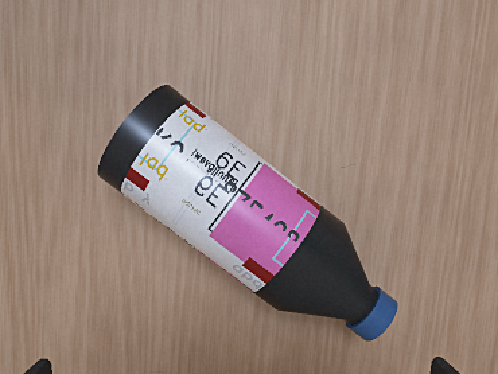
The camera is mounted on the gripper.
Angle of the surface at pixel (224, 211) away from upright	87 deg
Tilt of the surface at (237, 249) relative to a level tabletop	25 deg
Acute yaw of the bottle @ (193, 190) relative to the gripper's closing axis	37 deg
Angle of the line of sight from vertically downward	2 deg
